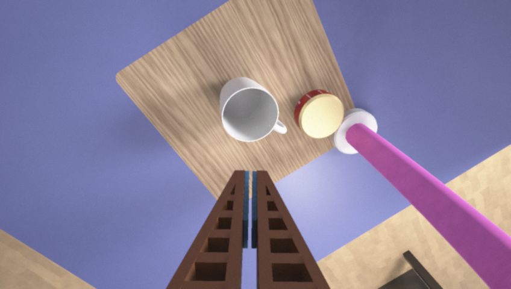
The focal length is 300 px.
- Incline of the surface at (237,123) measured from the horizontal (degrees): 84
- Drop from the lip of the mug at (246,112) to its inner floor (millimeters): 83
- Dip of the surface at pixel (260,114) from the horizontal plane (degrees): 84
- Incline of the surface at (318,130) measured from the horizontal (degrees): 0
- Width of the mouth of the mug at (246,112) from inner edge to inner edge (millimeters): 82
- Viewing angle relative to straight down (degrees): 29
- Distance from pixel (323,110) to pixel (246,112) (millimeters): 134
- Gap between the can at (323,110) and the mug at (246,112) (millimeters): 32
